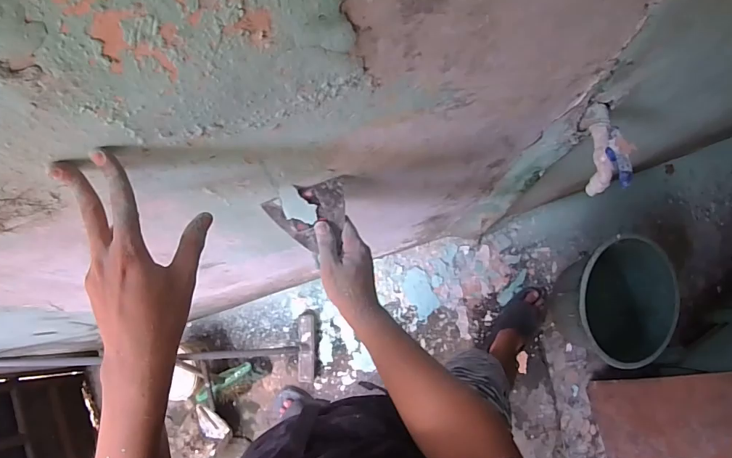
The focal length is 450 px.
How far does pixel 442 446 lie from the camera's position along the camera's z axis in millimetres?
414

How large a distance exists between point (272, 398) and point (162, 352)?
1280 millimetres

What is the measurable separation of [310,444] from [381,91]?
377 mm

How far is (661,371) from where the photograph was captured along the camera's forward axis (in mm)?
1164

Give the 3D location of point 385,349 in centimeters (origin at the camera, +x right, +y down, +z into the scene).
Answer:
(2.4, 13.5, 49.4)

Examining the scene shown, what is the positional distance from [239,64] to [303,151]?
16.0 centimetres

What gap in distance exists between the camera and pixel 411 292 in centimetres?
139.9

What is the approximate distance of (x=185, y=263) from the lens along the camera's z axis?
0.30 metres

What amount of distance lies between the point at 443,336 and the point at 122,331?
1.22 meters

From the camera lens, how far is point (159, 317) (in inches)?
10.63

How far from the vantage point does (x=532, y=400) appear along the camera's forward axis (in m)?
1.35

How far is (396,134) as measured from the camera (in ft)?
1.39

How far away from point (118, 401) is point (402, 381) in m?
0.30

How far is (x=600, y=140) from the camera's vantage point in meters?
0.49

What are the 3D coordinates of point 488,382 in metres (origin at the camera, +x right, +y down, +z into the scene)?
(0.214, 0.251, 0.701)

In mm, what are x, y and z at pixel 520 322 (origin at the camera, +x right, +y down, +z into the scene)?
(499, 286, 1339)

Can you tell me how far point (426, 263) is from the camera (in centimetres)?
139.9
